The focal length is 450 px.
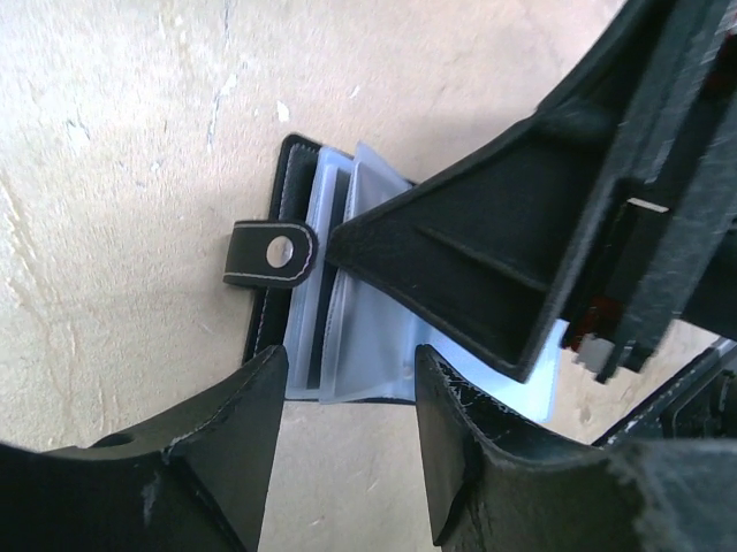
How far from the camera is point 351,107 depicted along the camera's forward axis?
7.66 inches

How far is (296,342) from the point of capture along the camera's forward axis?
0.564 feet

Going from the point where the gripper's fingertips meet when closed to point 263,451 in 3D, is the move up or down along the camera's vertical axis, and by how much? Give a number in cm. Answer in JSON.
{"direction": "down", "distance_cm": 1.8}

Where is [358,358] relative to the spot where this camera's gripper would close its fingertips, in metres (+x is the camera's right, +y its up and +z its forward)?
(0.002, -0.007, 0.037)

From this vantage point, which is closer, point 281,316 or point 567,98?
point 567,98

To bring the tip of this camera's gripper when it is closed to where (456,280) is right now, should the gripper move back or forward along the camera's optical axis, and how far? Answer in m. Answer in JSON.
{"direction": "back", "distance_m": 0.022}

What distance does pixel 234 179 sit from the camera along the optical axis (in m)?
0.166

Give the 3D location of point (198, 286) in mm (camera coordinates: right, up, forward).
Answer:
(-63, -2, 159)

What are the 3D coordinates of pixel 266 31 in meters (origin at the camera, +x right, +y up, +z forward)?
(-0.042, 0.096, 0.172)

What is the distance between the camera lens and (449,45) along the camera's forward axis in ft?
0.745

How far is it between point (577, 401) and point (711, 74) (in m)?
0.241

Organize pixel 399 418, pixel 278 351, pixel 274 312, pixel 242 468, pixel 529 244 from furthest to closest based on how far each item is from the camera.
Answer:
pixel 399 418 → pixel 274 312 → pixel 278 351 → pixel 529 244 → pixel 242 468

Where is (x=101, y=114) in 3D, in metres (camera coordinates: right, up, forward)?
(-0.087, 0.053, 0.141)

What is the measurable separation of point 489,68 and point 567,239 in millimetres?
173

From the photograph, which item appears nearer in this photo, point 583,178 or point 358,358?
point 583,178

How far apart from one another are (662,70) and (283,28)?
14.1 centimetres

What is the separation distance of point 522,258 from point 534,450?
6.1 centimetres

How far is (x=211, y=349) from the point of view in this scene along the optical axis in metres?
0.162

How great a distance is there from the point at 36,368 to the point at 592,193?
6.29 inches

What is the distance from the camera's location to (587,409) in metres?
0.306

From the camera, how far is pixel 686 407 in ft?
1.217

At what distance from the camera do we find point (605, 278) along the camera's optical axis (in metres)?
0.128

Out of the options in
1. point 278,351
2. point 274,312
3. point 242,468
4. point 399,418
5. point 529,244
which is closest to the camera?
point 242,468

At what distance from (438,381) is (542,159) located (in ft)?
0.201

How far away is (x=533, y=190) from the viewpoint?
0.373 ft

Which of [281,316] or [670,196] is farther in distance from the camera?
[281,316]

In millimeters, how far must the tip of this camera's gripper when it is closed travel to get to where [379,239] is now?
39
